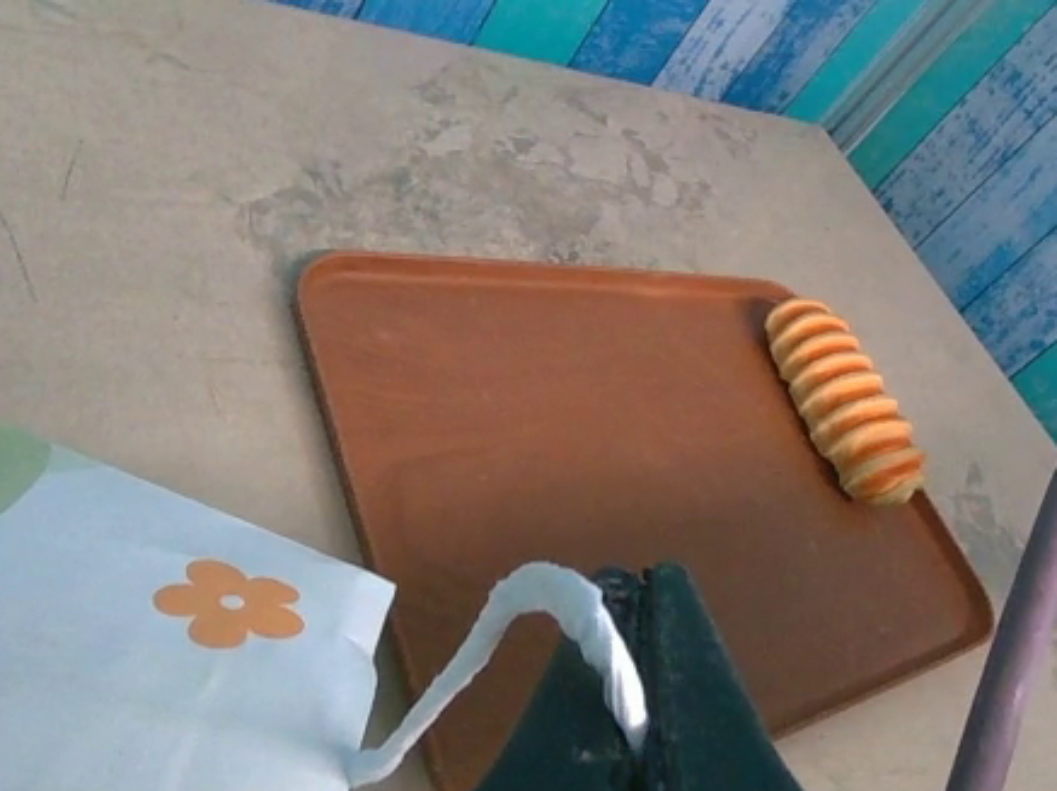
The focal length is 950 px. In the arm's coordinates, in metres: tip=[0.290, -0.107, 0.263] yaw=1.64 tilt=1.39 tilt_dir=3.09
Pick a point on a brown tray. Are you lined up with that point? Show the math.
Brown tray: at (555, 434)
Spot straight below the gripper: below the picture
Offset right in the picture ~ 0.107 m
Offset up in the picture ~ 0.262 m
Picture right, in the arm's axes = (cos(yaw), sin(yaw)) = (cos(1.64), sin(1.64)) = (-0.069, 0.998)
Picture up, in the arm's axes = (-sin(yaw), cos(yaw)) = (-0.998, -0.069)
Move = offset right * picture right + offset up * picture up = 0.107 * (-0.069, 0.998) + 0.262 * (-0.998, -0.069) = (-0.269, 0.089) m
Target = tip + move = (0.290, -0.107) + (-0.269, 0.089) = (0.021, -0.018) m
Distance to move = sqrt((-0.269)**2 + 0.089**2) = 0.283 m
Lined up (within 0.02 m)? 0.283 >= 0.02, so no
